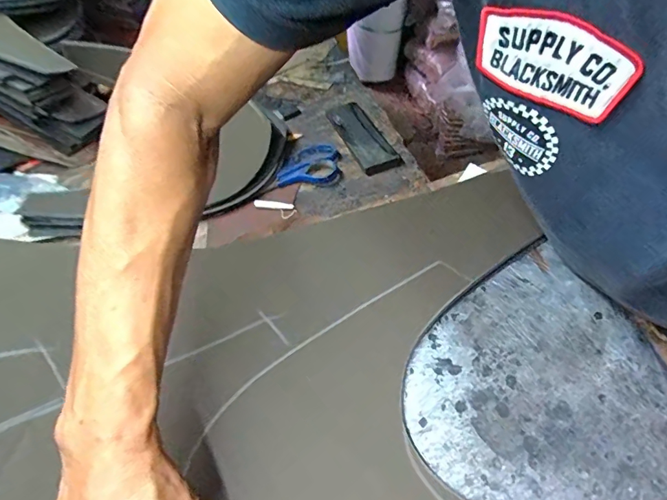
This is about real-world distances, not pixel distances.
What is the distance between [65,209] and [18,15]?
0.26 metres

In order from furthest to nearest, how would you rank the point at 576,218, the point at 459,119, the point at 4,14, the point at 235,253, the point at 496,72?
the point at 459,119
the point at 4,14
the point at 235,253
the point at 576,218
the point at 496,72

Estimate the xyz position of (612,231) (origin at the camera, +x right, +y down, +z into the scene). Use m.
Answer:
(0.172, -0.012, 0.249)

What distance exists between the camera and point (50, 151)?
0.69m

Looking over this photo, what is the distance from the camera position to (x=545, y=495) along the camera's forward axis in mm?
328

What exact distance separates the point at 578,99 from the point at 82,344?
32.3 centimetres

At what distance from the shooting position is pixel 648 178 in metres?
0.21

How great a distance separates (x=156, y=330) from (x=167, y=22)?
0.20 metres

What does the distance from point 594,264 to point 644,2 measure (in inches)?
6.69

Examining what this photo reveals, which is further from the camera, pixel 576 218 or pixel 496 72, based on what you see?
pixel 576 218

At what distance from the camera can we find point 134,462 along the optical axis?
0.28 metres

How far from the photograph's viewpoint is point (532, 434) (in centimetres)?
35.3

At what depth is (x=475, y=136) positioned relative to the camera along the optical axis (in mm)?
1614

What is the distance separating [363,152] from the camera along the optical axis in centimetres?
59.6

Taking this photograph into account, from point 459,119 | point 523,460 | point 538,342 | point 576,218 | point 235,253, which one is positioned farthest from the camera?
point 459,119

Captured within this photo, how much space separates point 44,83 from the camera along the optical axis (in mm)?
587

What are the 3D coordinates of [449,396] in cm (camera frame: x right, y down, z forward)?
(10.6, 13.1, 38.2)

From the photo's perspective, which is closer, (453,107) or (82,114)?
(82,114)

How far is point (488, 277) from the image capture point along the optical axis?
0.43 meters

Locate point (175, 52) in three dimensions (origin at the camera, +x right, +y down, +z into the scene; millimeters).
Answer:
(-96, -122, 278)

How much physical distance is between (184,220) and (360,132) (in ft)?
1.24

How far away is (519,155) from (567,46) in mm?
76

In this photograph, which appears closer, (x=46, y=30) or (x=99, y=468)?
(x=99, y=468)
